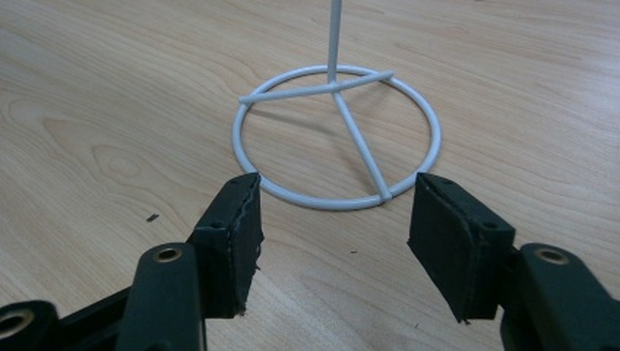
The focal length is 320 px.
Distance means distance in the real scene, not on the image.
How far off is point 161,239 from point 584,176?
0.24 meters

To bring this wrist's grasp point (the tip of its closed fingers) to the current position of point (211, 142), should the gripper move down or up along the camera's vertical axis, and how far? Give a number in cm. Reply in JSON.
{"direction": "up", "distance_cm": 2.8}

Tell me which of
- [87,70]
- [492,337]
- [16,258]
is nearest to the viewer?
[492,337]

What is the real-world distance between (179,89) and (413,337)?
22.7 cm

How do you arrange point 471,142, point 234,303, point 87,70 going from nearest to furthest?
point 234,303, point 471,142, point 87,70

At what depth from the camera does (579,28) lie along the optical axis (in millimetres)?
294

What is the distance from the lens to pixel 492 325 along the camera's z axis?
5.25 inches

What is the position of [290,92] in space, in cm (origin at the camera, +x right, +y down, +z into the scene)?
(-1.2, -5.3, 20.6)

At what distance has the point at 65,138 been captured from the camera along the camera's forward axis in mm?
214

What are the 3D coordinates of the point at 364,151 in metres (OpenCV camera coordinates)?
(0.031, -0.013, 0.179)

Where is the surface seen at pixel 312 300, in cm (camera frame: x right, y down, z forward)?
(0.1, 5.6, 14.2)

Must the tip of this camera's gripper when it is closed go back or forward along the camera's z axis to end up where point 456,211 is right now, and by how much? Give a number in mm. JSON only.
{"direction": "back", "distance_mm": 34}

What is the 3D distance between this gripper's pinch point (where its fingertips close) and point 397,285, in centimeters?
6.4

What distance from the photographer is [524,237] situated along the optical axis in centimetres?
15.9

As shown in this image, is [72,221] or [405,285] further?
[72,221]

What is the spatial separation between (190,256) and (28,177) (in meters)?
0.19

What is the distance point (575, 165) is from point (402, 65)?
5.47 inches

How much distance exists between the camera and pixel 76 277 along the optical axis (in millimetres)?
151

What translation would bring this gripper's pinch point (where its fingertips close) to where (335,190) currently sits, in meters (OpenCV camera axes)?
(0.006, 0.002, 0.068)

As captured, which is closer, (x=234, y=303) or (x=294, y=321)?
(x=234, y=303)

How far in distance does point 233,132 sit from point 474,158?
152 millimetres

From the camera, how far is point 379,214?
0.17 metres

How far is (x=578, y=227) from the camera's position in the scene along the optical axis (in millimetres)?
162

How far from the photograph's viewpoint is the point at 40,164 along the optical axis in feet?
0.65

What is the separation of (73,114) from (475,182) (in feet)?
0.90

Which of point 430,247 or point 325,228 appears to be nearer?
point 430,247

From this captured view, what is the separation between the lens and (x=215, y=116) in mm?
224
